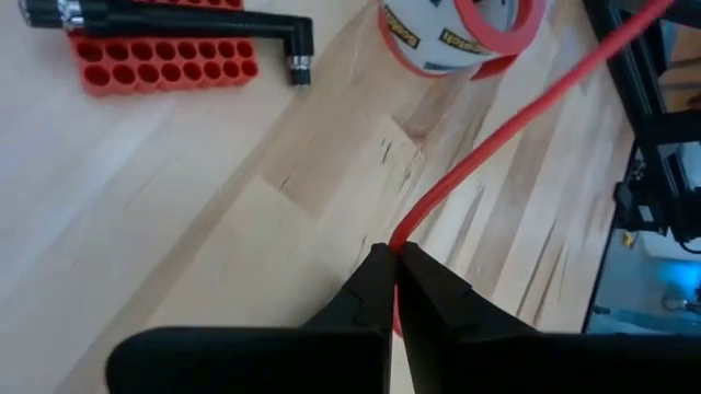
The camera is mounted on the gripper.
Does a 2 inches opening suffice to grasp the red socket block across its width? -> yes
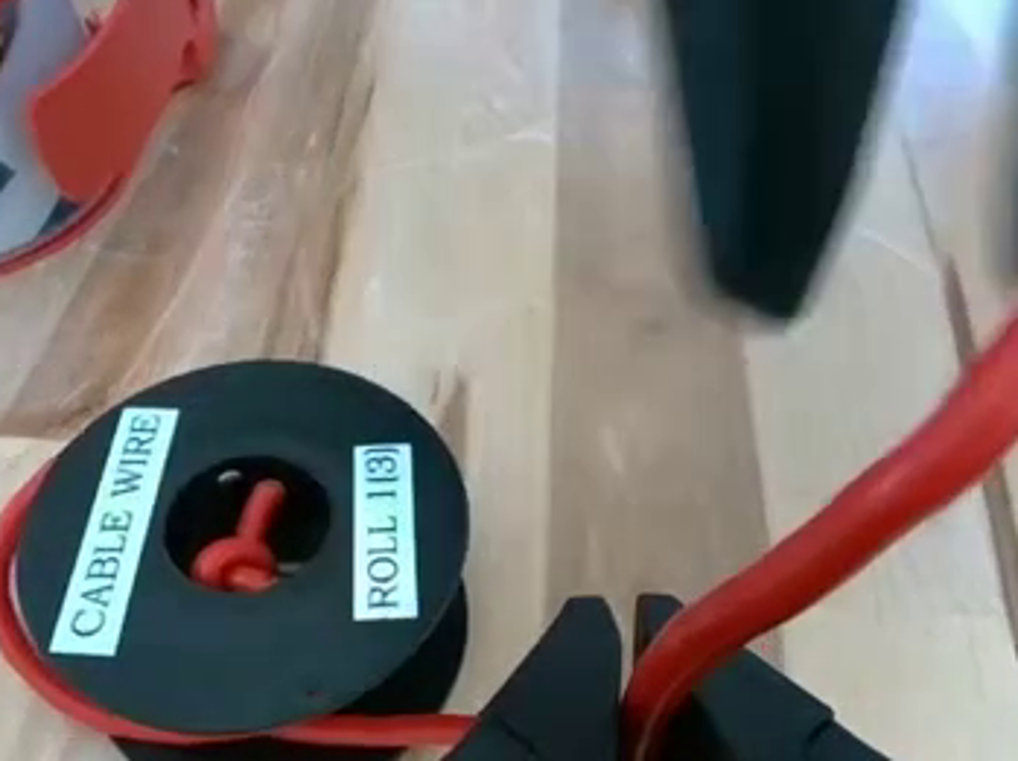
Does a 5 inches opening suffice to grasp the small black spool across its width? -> yes
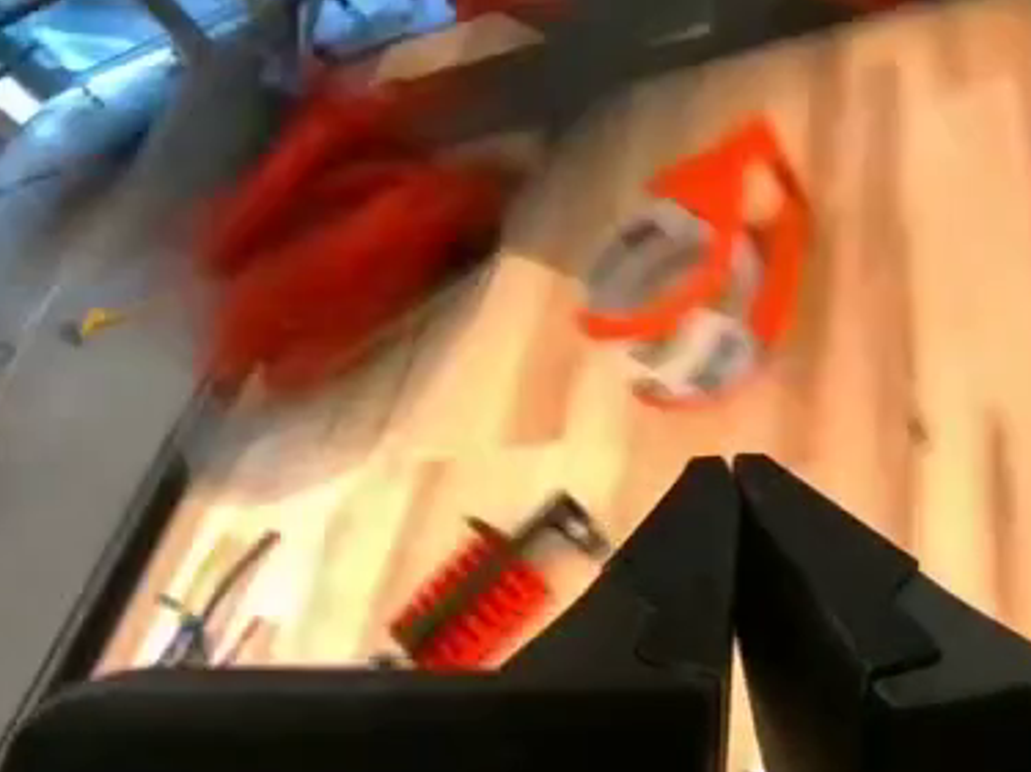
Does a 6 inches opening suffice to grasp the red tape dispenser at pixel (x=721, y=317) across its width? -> yes
